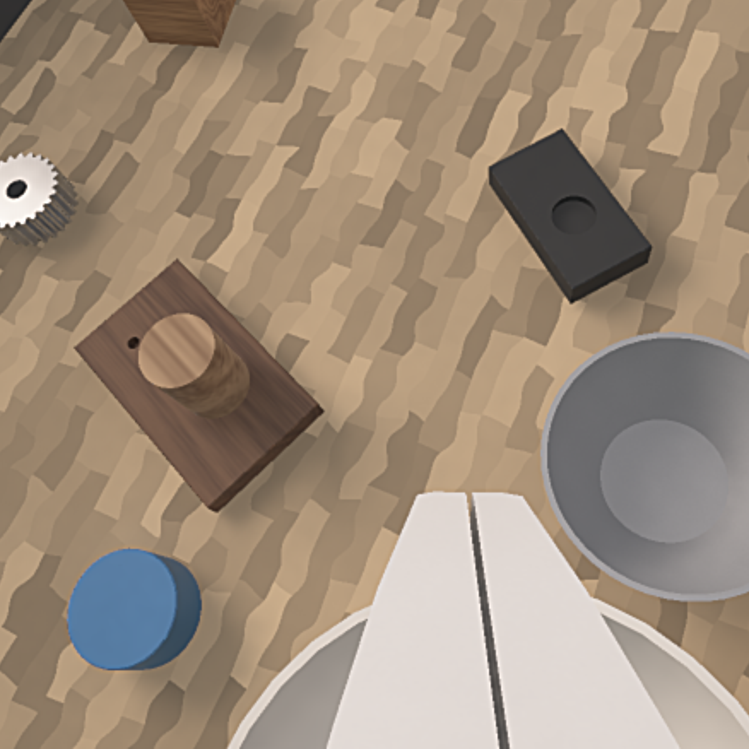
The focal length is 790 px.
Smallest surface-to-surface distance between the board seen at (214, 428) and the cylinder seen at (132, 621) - 2.2 cm
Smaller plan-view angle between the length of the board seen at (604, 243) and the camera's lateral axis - 64°
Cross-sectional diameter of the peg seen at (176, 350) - 2.8 cm
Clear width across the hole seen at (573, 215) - 1.8 cm
